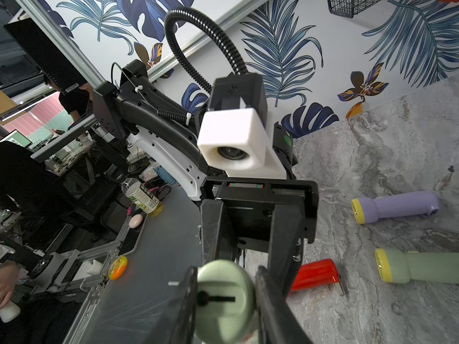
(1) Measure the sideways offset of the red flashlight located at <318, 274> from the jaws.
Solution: 15.2 cm to the right
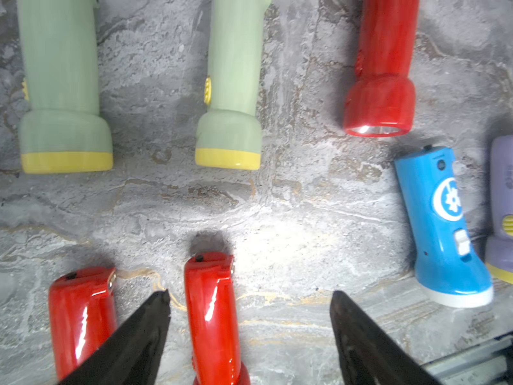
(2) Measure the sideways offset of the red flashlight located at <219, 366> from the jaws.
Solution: 2.2 cm to the left
